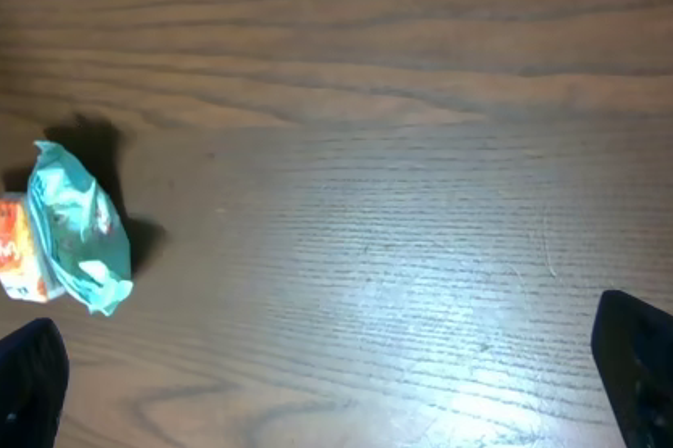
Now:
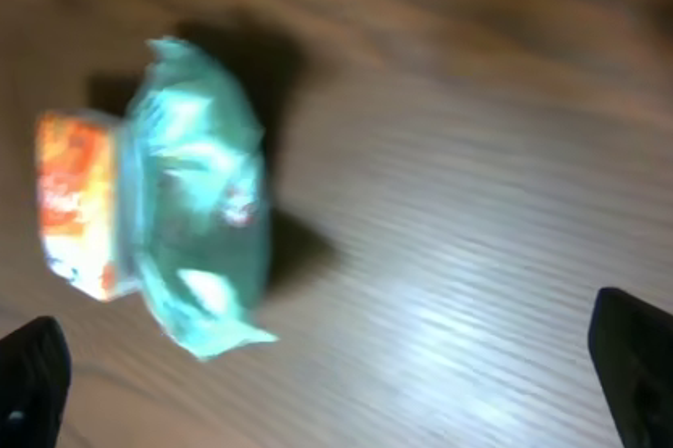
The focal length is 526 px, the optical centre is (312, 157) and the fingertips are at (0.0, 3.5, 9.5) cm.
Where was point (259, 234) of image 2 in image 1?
[118, 235]
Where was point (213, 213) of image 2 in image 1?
[88, 228]
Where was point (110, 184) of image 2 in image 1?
[28, 231]
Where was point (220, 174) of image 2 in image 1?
[84, 207]
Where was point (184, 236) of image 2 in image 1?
[74, 245]
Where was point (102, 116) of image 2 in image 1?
[13, 194]
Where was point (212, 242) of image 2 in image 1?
[92, 245]
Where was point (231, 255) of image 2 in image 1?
[105, 250]
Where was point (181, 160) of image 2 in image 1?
[61, 204]
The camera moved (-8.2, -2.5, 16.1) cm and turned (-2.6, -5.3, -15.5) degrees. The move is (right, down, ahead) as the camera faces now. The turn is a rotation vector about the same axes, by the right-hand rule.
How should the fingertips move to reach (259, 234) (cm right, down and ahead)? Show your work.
Match in image 1: (118, 235)
Lens distortion: small
Corrected for the turn = (118, 235) rotated by (2.6, 5.3, 15.5) degrees = (162, 163)
Parallax in x = 162 - 259 = -97 px
Pixels from centre = 162 - 312 = -150 px
Depth = (focal length * move right - pixels from centre * move ahead) / parallax = (526 * (-8.2) - (-150) * 16.1) / (-97) = (-4313.2 - (-2415)) / (-97) = -1898.2 / (-97) = 19.6 cm
Right of the camera = (x - centre x) * depth / focal length = (259 - 312) * 19.6 / 526 = -2.0 cm
Down from the camera = (y - centre y) * depth / focal length = (234 - 157) * 19.6 / 526 = 2.9 cm
From the fingertips = (right, down, depth) - fingertips = (-2.0, 2.9, 19.6) - (0.0, 3.5, 9.5) = (-2.0, -0.6, 10.1) cm
If I closed now, would that point be between the fingertips? no
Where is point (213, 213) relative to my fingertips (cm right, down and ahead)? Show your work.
Match in image 1: (88, 228)
Lens distortion: small
Corrected for the turn = (88, 228) rotated by (2.6, 5.3, 15.5) degrees = (136, 148)
Parallax in x = 136 - 213 = -77 px
Pixels from centre = 136 - 312 = -176 px
Depth = (focal length * move right - pixels from centre * move ahead) / parallax = (526 * (-8.2) - (-176) * 16.1) / (-77) = (-4313.2 - (-2833.6)) / (-77) = -1479.6 / (-77) = 19.2 cm
Right of the camera = (x - centre x) * depth / focal length = (213 - 312) * 19.2 / 526 = -3.6 cm
Down from the camera = (y - centre y) * depth / focal length = (213 - 157) * 19.2 / 526 = 2.0 cm
From the fingertips = (right, down, depth) - fingertips = (-3.6, 2.0, 19.2) - (0.0, 3.5, 9.5) = (-3.6, -1.5, 9.7) cm
If I closed now, would that point be between the fingertips? no
